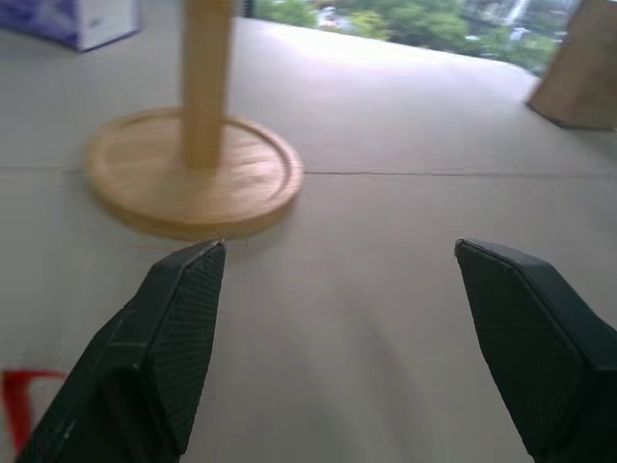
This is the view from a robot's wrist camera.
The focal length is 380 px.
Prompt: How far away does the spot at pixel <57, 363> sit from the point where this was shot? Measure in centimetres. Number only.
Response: 13.4

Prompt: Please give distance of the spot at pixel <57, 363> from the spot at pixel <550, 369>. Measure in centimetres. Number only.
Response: 15.0

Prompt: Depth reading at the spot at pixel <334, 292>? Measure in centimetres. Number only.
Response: 19.4

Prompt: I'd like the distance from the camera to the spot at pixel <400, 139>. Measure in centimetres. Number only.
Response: 35.8

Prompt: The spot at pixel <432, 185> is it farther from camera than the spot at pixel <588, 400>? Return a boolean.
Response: true

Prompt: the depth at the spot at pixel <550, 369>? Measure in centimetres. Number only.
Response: 6.4

